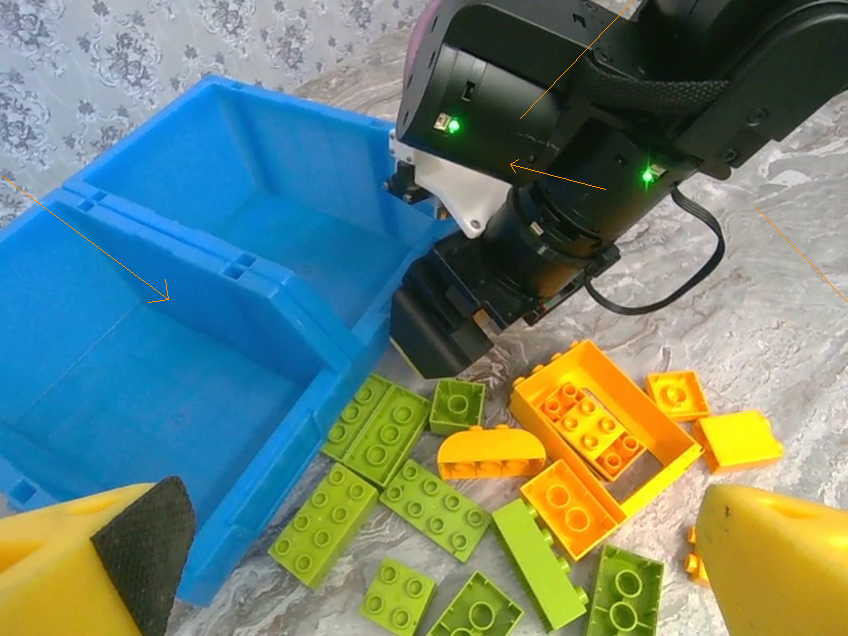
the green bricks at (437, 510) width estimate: 0.031 m.
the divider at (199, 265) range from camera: 0.304 m.
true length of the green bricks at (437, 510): 0.064 m.
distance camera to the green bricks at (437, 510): 0.311 m.
